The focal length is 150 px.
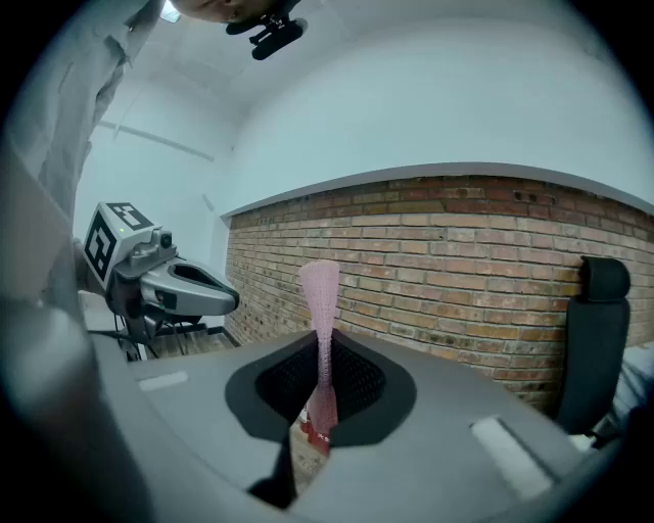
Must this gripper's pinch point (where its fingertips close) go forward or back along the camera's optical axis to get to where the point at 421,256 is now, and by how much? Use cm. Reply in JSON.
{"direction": "forward", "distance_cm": 46.4}

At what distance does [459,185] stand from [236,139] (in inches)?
99.45

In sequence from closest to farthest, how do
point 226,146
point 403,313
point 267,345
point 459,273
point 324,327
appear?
1. point 267,345
2. point 324,327
3. point 459,273
4. point 403,313
5. point 226,146

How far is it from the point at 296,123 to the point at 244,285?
4.704ft

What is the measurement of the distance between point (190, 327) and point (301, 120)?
2.398m

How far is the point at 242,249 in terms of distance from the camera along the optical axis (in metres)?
1.422

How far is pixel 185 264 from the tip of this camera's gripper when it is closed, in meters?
0.185

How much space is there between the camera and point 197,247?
1450 millimetres

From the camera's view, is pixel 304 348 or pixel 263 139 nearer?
pixel 304 348

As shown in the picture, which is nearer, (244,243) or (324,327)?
(324,327)

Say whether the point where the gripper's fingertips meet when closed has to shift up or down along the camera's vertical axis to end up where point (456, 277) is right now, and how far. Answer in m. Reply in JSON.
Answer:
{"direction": "down", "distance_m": 0.031}

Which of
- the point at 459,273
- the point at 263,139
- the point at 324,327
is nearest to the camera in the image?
the point at 324,327

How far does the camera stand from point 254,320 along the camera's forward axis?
1204 millimetres

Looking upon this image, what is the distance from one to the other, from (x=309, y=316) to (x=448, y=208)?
88.4 cm

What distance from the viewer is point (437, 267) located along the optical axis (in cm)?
53.0

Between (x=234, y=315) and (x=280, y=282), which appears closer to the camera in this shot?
(x=280, y=282)

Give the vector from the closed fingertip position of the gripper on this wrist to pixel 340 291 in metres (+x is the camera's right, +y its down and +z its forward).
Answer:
(0.077, 0.131, 0.661)

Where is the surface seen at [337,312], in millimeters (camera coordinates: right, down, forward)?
(55, 294, 767)

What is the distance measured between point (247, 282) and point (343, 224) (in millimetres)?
1051

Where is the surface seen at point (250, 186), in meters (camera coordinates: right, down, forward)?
(-0.637, -0.578, 1.148)

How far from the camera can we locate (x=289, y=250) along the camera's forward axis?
1015 millimetres

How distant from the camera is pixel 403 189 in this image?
2.061 ft

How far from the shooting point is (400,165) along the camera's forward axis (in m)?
0.503

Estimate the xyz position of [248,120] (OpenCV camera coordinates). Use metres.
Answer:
(-1.071, -1.857, 1.563)

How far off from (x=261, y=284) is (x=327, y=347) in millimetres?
1222

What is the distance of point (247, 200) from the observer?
1.149m

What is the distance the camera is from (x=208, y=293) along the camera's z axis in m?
0.133
